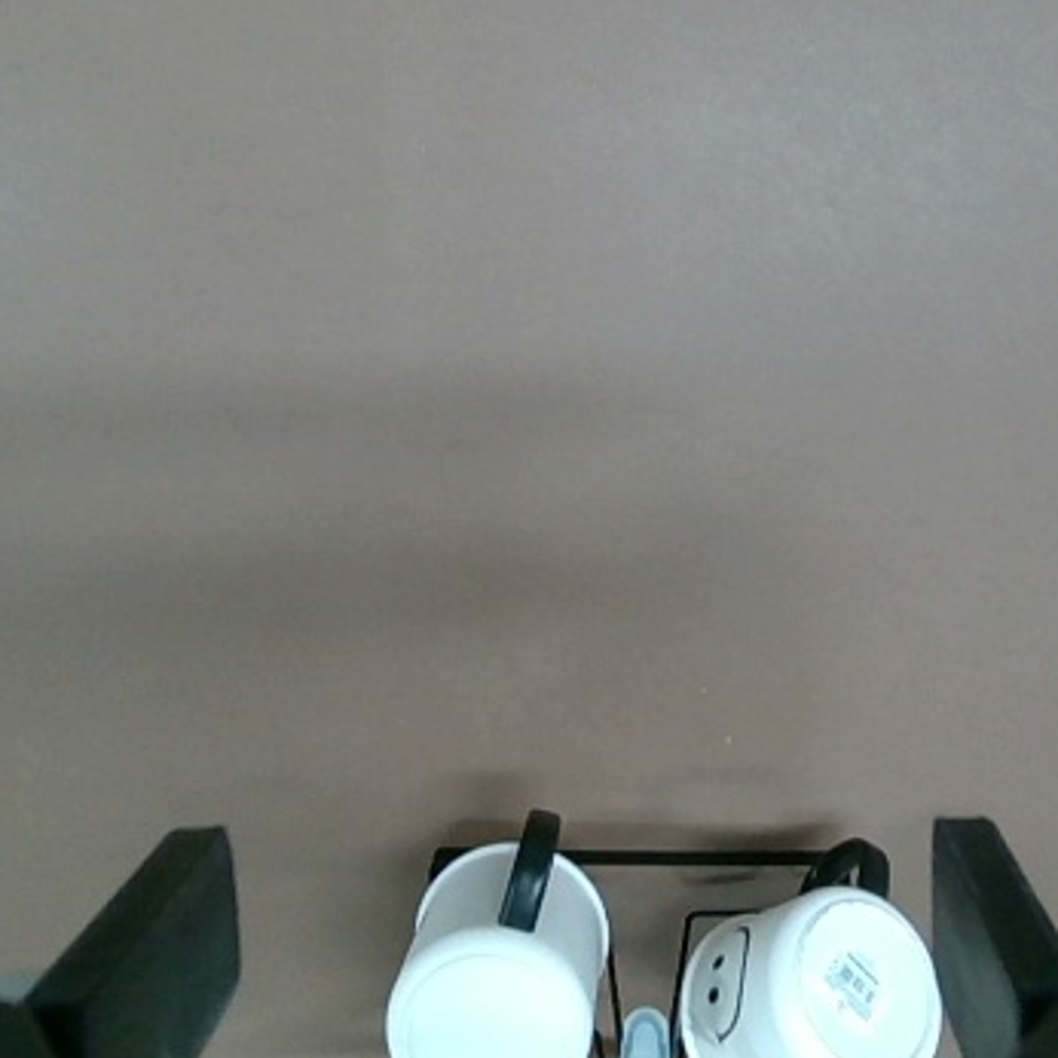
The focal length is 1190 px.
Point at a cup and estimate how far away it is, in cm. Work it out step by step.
Pixel: (490, 1016)
Edge pixels: (406, 953), (593, 984)
Apparent span = sqrt((593 - 406)^2 + (984 - 953)^2) = 190 px
Real span ≈ 8.0 cm
Distance from the camera = focal length * real span / apparent span = 1190 * 8.0 / 190 = 50.1 cm
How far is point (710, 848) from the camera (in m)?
0.636
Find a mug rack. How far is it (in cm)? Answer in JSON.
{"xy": [796, 866], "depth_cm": 63.2}
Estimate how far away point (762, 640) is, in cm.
62.0
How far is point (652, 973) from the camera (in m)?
0.640
